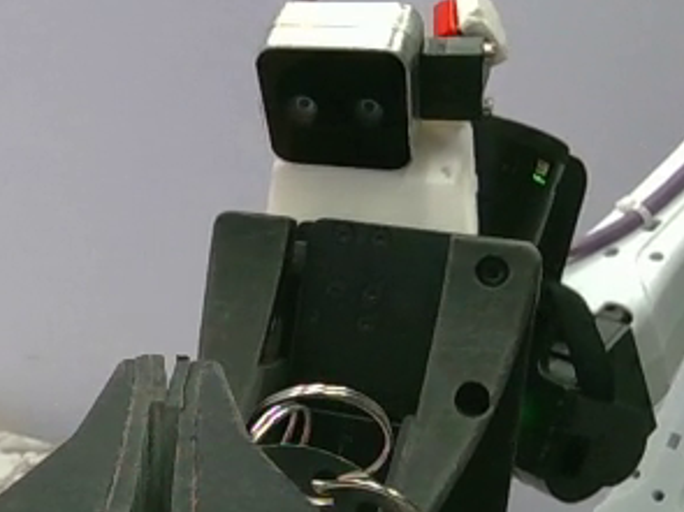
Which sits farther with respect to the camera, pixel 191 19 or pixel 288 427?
pixel 191 19

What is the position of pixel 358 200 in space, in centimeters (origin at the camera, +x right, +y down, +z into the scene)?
(0.4, -1.6, 26.3)

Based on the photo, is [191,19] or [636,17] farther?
[191,19]

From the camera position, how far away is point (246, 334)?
230 mm

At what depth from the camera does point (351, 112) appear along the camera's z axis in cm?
25.0

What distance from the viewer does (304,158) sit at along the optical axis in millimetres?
266

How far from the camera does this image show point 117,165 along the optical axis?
84.2 cm

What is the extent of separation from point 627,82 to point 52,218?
0.53 m

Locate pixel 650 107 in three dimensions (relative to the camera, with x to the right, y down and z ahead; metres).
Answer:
(0.240, -0.117, 0.756)

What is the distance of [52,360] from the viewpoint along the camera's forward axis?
34.73 inches

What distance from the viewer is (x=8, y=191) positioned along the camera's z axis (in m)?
0.87

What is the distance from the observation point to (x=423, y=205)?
0.859ft

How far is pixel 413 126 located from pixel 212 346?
0.08m

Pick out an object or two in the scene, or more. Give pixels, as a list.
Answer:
- rings (325, 415)

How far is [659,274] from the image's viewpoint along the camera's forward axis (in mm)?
395

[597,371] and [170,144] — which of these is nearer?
[597,371]

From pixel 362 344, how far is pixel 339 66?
0.07 metres

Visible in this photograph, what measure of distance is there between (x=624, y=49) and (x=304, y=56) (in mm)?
572
